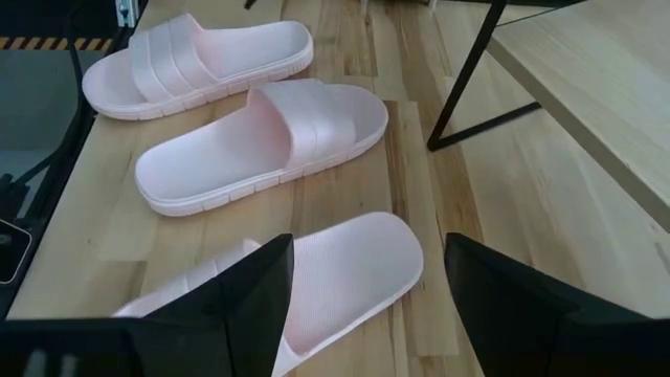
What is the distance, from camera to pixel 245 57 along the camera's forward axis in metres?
0.39

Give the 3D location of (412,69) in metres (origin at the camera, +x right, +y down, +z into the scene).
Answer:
(0.093, -0.157, 0.442)

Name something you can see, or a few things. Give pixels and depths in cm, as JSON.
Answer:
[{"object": "black shelf leg", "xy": [464, 79], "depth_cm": 29.5}]

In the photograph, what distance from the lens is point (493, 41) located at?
253 mm

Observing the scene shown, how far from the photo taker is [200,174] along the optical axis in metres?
0.31

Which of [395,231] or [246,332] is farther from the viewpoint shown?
[395,231]

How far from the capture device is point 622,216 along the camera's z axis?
0.35 m

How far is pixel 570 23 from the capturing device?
0.27 metres

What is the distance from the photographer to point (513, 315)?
0.07 metres

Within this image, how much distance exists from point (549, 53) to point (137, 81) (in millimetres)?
367

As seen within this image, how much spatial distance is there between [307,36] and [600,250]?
1.292 ft

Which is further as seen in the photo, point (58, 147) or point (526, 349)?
point (58, 147)

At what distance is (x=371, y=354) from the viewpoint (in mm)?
269

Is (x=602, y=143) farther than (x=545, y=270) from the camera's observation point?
No

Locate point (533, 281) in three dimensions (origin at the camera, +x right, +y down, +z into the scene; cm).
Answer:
(4.1, 2.0, 7.2)

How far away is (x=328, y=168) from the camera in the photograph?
355mm

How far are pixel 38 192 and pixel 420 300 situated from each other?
1.180 feet

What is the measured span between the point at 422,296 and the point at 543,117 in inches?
11.21
